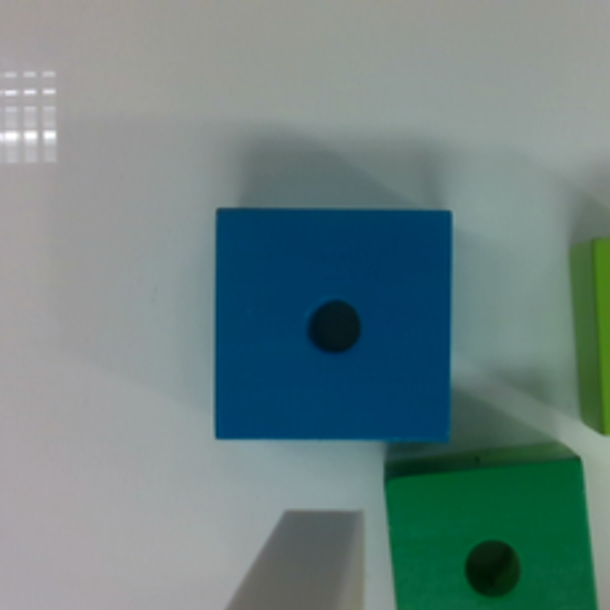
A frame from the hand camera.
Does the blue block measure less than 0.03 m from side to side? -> no
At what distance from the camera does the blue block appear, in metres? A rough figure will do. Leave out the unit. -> 0.24
